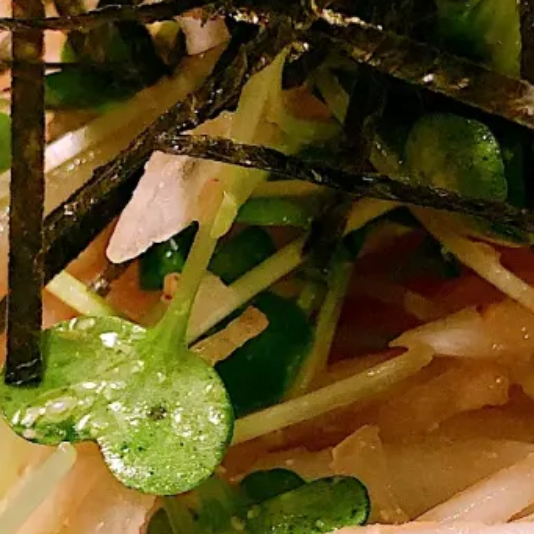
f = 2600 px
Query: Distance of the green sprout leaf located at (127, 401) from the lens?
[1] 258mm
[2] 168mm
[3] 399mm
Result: 2
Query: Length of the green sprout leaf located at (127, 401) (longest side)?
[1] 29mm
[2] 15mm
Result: 2
